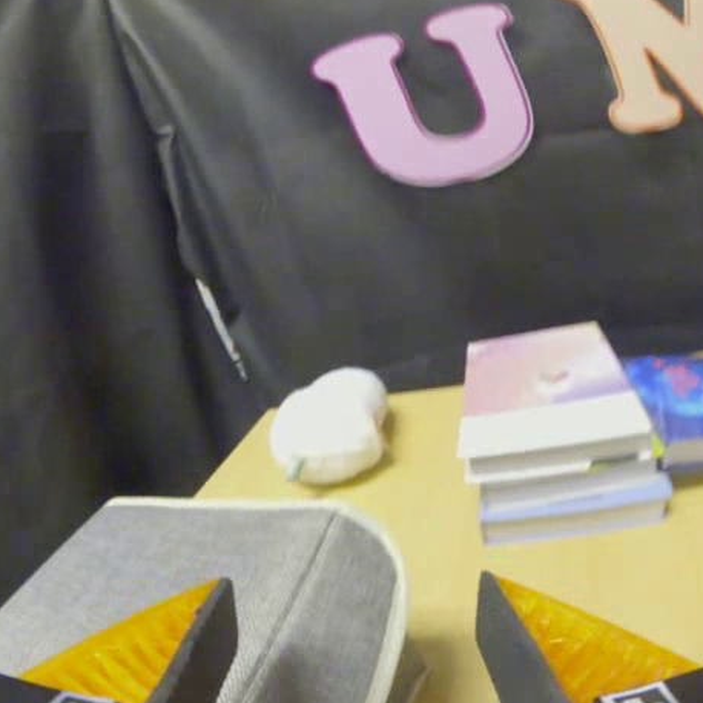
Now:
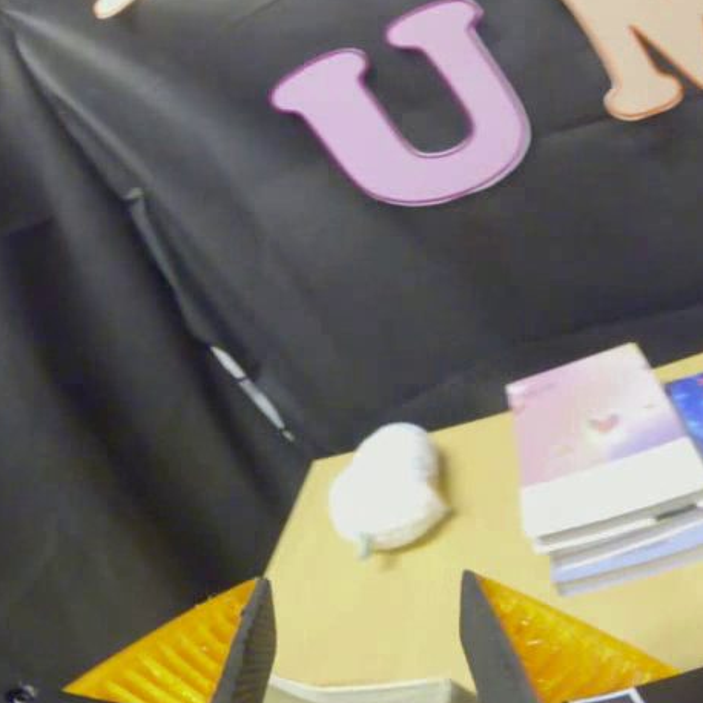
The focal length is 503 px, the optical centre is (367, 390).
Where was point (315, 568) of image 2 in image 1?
[236, 496]
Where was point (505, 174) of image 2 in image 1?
[503, 166]
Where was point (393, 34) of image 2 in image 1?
[431, 27]
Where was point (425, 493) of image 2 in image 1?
[366, 426]
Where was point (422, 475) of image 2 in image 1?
[367, 410]
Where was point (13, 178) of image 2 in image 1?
[66, 91]
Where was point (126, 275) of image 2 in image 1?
[138, 199]
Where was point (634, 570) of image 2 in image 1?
[559, 518]
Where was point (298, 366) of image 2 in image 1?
[272, 316]
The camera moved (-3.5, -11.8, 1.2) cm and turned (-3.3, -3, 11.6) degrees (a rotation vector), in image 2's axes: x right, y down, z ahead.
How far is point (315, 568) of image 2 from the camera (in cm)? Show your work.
Match in image 1: (236, 496)
Lens distortion: too large to triangulate
Estimated depth ≈ 60.1 cm
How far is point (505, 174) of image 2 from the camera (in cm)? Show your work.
Match in image 1: (503, 166)
Lens distortion: too large to triangulate
Estimated depth ≈ 60.8 cm
